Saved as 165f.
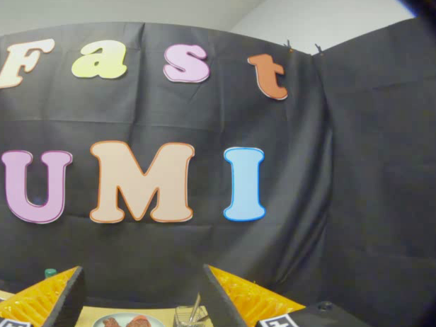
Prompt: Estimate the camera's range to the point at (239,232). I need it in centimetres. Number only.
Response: 81.7

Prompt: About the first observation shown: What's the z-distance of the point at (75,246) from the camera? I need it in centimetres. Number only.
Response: 63.7

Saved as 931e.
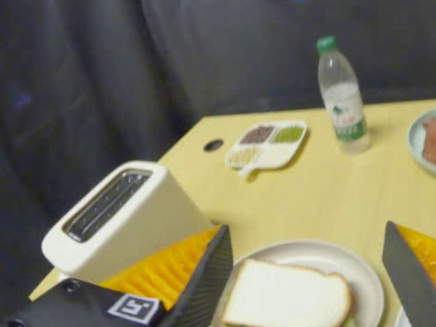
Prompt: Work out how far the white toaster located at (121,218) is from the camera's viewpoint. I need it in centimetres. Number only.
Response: 34.5

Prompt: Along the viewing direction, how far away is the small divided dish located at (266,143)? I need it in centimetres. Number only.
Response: 63.1

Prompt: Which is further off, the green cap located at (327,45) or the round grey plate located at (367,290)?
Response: green cap

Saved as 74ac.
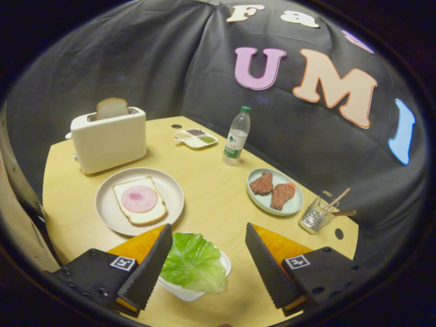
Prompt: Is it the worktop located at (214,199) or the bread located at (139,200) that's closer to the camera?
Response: bread

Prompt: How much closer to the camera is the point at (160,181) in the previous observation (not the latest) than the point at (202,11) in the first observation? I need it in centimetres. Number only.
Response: 147.3

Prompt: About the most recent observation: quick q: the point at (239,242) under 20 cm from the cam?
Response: no

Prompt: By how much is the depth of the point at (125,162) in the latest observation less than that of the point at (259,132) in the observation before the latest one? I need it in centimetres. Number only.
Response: 30.3

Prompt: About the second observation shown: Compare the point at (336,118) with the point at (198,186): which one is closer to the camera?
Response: point at (336,118)

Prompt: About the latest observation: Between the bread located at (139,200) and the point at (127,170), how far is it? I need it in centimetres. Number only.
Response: 10.8

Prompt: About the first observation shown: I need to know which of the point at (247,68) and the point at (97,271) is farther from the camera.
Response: point at (247,68)

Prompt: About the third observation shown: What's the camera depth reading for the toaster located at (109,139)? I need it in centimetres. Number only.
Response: 30.1

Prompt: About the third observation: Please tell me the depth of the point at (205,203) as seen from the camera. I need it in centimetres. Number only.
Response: 35.8

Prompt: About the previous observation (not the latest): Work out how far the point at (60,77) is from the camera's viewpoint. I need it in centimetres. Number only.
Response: 81.2

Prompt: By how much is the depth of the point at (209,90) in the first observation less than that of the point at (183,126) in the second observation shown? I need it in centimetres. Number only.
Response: 18.2

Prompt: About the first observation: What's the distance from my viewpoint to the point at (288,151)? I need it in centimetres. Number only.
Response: 94.7

